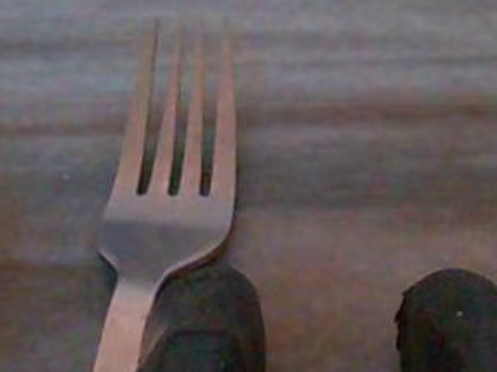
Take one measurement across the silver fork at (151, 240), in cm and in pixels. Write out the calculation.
Real size ≈ 2.1 cm
Edges: (99, 227), (212, 256)
Size in pixels = √((212 - 99)² + (256 - 227)²) = 117 px
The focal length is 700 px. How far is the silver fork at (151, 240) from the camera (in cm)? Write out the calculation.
Depth = focal length × real size / size in pixels = 700 × 2.1 / 117 = 12.6 cm
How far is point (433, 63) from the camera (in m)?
0.163
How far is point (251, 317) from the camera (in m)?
0.095
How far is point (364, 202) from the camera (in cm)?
13.2
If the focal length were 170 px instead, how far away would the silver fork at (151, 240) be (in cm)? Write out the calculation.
Depth = focal length × real size / size in pixels = 170 × 2.1 / 117 = 3.1 cm
